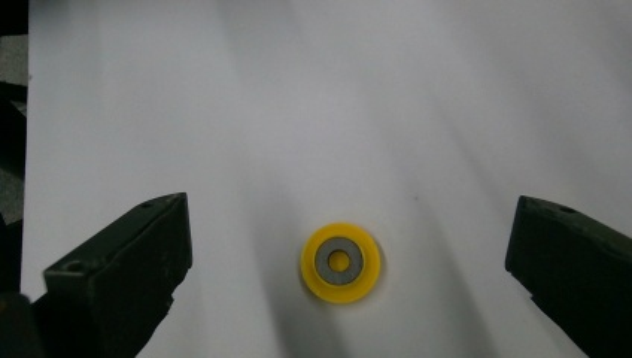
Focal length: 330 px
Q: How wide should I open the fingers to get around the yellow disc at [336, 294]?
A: approx. 2.9cm
